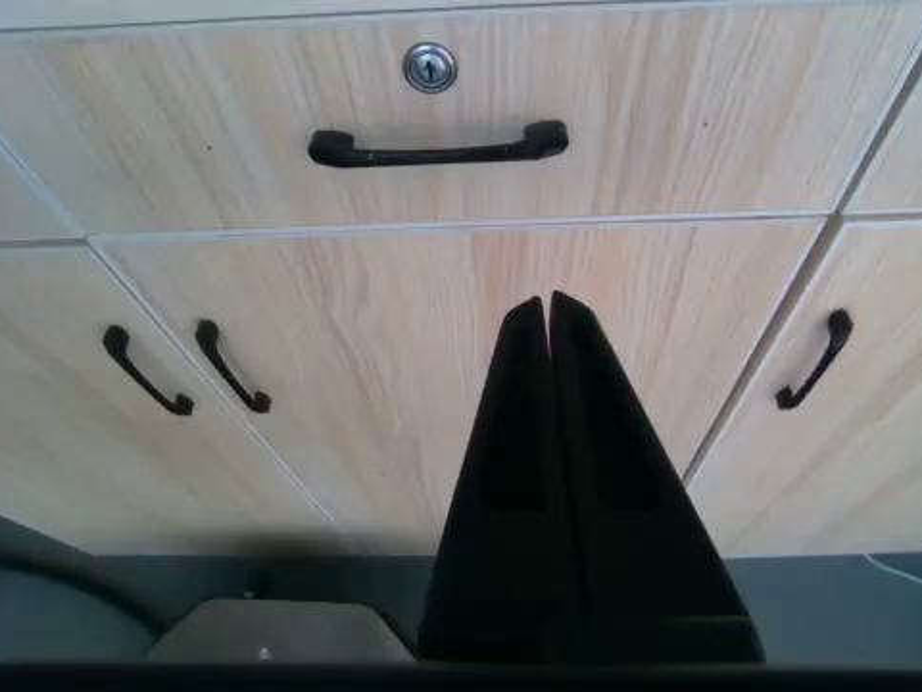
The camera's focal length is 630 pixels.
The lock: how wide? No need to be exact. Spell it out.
one inch
